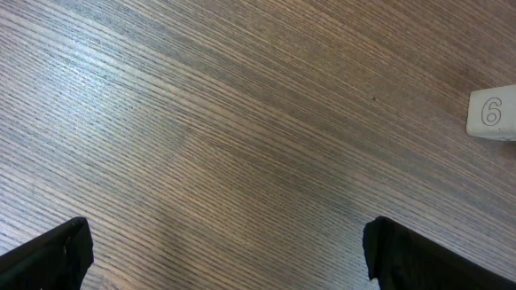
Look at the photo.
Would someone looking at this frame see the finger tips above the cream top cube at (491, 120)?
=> no
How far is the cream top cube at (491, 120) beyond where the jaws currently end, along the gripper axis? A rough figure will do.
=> 0.09m
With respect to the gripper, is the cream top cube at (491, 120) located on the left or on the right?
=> right
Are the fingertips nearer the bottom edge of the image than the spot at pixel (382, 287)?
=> no
